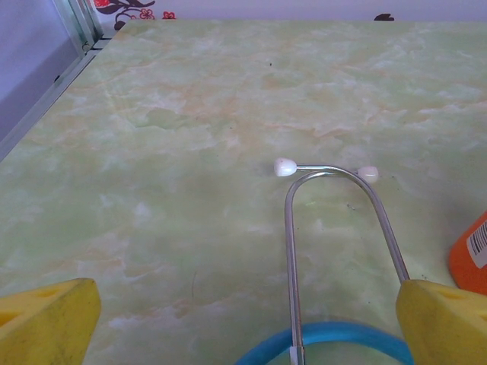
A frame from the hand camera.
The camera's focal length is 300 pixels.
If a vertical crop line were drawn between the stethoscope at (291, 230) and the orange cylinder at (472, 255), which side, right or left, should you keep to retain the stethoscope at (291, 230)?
Left.
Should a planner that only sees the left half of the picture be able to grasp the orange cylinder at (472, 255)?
No.
